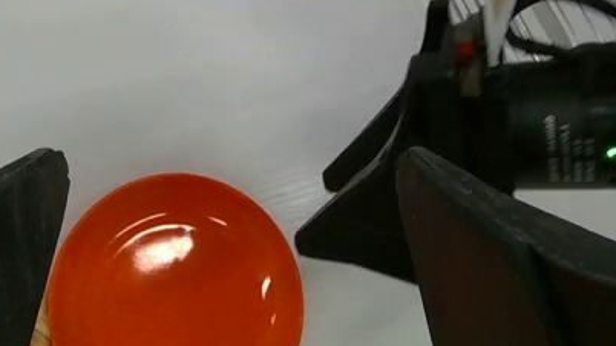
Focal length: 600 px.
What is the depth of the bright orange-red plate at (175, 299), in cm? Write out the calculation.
Real size ≈ 14.8 cm
Opposite edges: (49, 310), (302, 310)
Size in the image = 302 - 49 = 253 px
Depth = focal length · real size / size in the image = 600 · 14.8 / 253 = 35.1 cm
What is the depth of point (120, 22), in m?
0.424
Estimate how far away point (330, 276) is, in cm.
39.9
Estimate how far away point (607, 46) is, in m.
0.226
